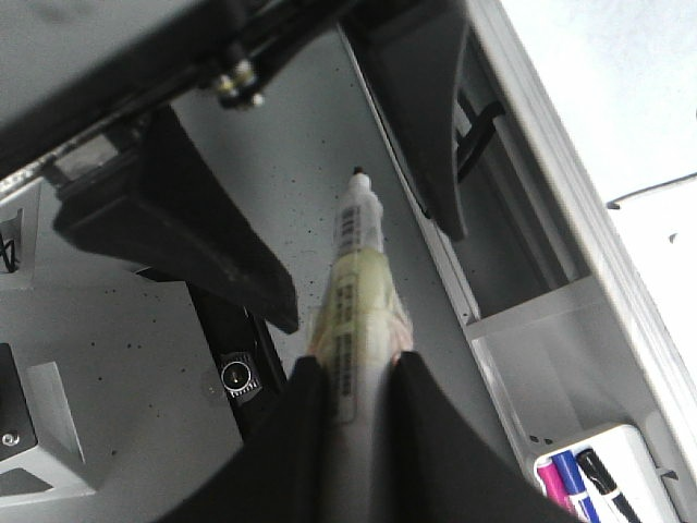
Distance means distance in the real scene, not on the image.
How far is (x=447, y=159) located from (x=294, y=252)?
3.404ft

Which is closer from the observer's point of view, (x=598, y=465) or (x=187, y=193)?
(x=187, y=193)

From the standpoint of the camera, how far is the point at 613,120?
0.280 meters

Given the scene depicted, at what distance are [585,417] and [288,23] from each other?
0.472 metres

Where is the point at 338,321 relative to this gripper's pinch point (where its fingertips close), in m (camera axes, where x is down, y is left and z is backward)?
(-0.016, 0.004, -0.002)

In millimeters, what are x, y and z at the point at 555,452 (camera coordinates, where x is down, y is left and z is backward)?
(149, -150, -396)

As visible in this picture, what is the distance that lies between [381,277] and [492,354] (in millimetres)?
551

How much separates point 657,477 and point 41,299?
58.6 cm

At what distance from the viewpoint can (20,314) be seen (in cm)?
52.5

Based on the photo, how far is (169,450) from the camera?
649 mm

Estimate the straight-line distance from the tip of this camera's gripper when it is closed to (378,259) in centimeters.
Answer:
3.7

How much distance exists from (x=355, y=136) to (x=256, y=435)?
3.842ft

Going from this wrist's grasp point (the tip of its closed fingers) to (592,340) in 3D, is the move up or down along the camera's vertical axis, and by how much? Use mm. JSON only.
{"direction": "down", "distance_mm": 36}

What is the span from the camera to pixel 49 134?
10.1 centimetres

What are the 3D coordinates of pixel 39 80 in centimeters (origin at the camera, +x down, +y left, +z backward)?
(-2.7, 5.0, -8.6)

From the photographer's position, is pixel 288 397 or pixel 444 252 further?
pixel 444 252

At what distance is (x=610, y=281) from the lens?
284mm

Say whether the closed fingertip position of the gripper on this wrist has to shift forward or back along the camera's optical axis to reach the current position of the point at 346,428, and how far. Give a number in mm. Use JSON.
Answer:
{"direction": "back", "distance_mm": 24}

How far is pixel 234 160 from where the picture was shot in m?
1.203

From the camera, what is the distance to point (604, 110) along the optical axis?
0.282m

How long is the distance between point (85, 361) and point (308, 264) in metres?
0.606

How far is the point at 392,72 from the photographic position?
0.105 m

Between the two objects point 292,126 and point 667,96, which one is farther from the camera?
point 292,126

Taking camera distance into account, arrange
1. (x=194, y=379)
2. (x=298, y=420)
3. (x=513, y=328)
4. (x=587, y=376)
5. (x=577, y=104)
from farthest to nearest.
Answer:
1. (x=194, y=379)
2. (x=513, y=328)
3. (x=587, y=376)
4. (x=577, y=104)
5. (x=298, y=420)

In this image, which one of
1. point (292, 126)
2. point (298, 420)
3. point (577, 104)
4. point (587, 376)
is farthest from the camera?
point (292, 126)

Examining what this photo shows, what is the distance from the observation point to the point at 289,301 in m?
0.156

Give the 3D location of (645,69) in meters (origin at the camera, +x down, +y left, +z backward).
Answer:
(-0.090, -0.145, -0.268)
